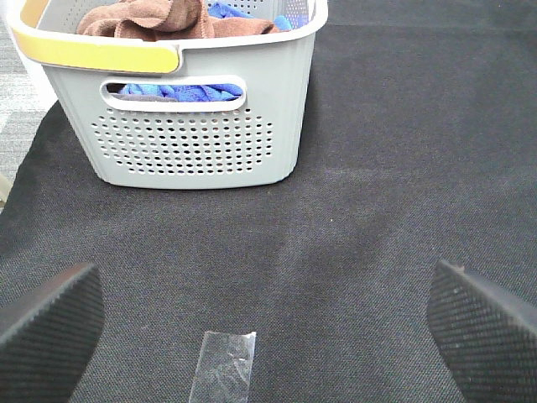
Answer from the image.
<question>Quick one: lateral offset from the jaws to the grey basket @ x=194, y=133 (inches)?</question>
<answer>left by 2.6 in</answer>
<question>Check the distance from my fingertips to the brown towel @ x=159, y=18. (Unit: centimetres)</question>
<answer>37.9 cm</answer>
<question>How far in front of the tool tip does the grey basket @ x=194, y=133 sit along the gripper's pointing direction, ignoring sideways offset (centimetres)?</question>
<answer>28.3 cm</answer>
